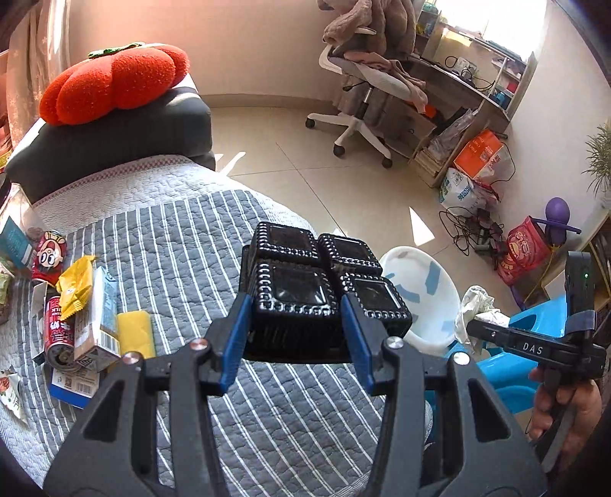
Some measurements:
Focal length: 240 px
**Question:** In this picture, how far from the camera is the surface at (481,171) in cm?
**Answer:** Measured from the camera, the surface at (481,171) is 97.7 cm away.

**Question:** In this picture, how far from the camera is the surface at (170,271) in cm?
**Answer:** Measured from the camera, the surface at (170,271) is 28.7 cm away.

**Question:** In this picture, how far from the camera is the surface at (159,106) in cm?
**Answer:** Measured from the camera, the surface at (159,106) is 36.5 cm away.

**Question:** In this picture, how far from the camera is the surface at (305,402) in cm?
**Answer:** Measured from the camera, the surface at (305,402) is 22.6 cm away.

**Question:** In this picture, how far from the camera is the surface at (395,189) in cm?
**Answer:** Measured from the camera, the surface at (395,189) is 113.0 cm away.

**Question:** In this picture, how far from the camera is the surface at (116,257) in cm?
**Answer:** Measured from the camera, the surface at (116,257) is 27.0 cm away.

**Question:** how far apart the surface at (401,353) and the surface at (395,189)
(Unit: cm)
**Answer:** The surface at (401,353) and the surface at (395,189) sit about 120.9 cm from each other.

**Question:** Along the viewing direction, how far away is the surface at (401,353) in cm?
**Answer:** Measured from the camera, the surface at (401,353) is 6.8 cm away.

